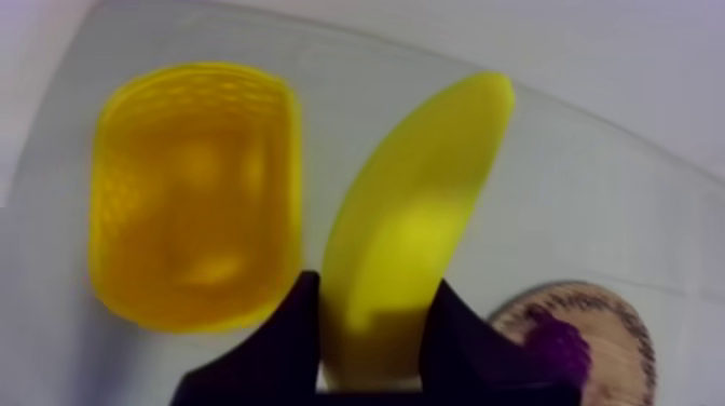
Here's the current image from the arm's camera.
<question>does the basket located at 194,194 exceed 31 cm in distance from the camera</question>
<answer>Yes</answer>
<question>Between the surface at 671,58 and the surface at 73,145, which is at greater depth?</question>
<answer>The surface at 73,145 is further away.</answer>
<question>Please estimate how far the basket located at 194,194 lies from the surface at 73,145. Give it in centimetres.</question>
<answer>Looks like 19.0 cm.</answer>
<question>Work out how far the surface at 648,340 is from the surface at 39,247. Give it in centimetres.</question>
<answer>Roughly 80.6 cm in a straight line.</answer>
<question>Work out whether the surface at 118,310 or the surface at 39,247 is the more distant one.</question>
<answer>That would be the surface at 39,247.</answer>
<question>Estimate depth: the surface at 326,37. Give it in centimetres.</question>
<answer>It's 49.1 cm away.</answer>
